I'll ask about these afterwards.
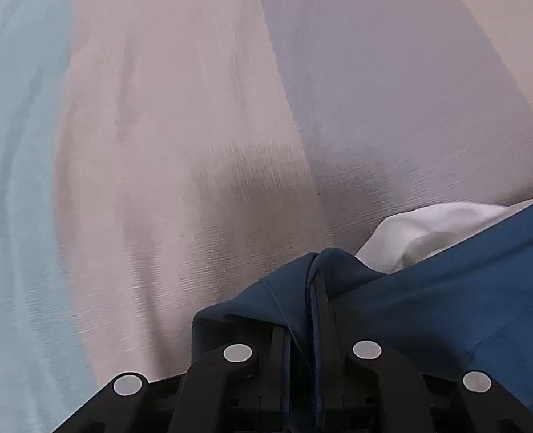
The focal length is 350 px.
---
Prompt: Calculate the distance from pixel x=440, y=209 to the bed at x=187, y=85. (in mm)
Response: 139

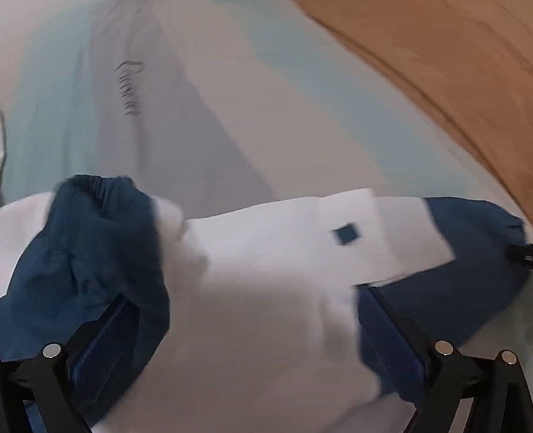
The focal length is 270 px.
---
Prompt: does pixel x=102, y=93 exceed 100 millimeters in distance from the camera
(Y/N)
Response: Y.

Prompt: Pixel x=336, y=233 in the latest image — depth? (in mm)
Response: 210

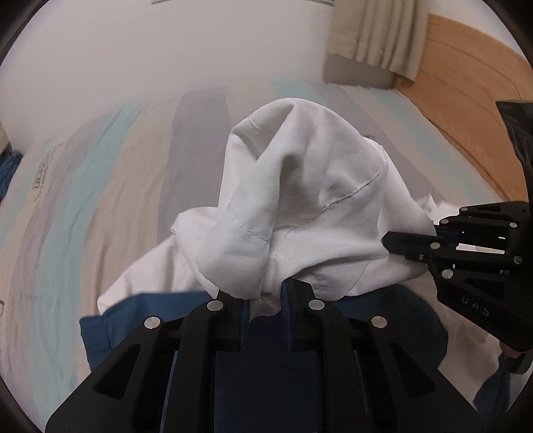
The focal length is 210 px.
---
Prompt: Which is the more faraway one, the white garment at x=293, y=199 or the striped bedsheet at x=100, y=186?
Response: striped bedsheet

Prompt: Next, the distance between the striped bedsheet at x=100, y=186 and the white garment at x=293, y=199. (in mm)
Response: 403

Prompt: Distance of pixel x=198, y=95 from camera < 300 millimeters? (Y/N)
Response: N.

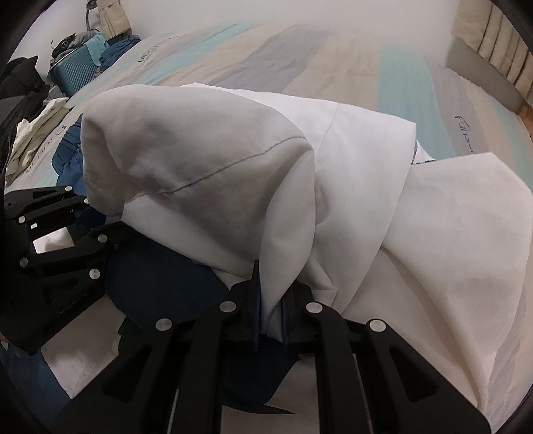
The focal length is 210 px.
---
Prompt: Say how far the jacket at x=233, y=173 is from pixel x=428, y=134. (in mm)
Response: 280

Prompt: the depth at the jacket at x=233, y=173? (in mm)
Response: 84

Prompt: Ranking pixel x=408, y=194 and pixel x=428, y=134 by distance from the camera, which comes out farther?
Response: pixel x=428, y=134

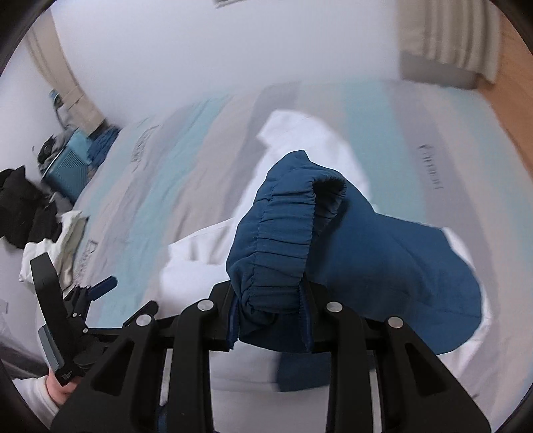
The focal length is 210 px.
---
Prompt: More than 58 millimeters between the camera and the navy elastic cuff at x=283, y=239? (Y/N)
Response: Y.

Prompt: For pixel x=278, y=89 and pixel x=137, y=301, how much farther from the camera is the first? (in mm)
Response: 264

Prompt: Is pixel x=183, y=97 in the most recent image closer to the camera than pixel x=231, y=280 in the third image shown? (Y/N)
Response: N.

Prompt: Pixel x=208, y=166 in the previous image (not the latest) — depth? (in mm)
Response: 83

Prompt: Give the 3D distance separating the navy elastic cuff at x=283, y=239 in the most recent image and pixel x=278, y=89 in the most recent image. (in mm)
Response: 678

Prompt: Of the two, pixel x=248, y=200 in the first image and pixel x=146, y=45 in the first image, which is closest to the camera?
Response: pixel x=248, y=200 in the first image

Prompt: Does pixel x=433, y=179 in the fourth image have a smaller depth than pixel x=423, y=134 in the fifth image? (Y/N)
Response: Y.

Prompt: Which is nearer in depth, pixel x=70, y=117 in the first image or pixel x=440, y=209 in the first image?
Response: pixel x=440, y=209 in the first image

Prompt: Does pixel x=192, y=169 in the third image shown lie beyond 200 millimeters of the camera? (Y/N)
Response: Y.

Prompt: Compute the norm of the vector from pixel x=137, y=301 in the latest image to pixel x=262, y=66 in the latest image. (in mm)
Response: 805

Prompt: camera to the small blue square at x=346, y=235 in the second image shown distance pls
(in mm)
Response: 211

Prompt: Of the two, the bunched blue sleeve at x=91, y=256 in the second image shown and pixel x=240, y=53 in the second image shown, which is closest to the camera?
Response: bunched blue sleeve at x=91, y=256 in the second image shown

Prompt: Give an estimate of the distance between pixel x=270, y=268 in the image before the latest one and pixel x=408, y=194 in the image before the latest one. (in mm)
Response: 109

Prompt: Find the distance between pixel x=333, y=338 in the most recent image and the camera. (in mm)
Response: 63

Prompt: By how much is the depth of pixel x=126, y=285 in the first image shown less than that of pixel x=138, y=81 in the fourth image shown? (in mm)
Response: 189

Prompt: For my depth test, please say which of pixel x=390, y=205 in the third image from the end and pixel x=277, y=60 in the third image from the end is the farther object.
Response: pixel x=277, y=60 in the third image from the end

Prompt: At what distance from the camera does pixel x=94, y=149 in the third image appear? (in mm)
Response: 388

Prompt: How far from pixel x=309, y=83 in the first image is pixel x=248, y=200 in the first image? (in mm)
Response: 66

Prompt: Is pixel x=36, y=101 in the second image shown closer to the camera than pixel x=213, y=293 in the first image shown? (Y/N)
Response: N.

